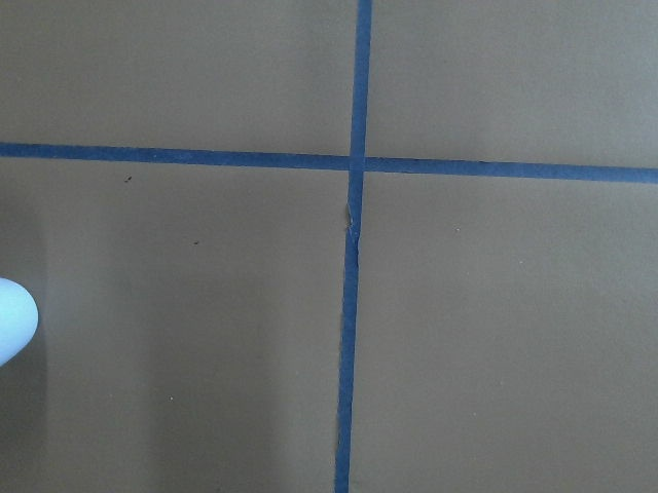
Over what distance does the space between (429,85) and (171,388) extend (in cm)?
27.9

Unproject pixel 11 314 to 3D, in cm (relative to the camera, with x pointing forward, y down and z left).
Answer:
(30.0, 4.4, 20.1)

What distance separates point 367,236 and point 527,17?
0.187 meters

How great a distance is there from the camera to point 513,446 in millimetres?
336

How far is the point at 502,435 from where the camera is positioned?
13.23 inches

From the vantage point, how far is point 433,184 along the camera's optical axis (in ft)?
1.087

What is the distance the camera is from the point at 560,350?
0.334 metres

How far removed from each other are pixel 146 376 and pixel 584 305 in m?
0.312

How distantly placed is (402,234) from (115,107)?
0.717ft

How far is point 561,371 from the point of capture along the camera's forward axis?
33.5cm

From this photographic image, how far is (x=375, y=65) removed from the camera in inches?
12.95

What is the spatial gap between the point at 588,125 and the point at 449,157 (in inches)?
3.89

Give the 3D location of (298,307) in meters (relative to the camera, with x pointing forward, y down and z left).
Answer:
(0.334, 0.044, 0.022)

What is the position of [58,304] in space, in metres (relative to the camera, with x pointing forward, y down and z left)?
(0.335, 0.042, 0.192)

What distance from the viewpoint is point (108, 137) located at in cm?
33.1

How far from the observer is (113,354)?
0.336m

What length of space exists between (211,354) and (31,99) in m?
0.219

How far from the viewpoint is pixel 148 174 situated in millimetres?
332
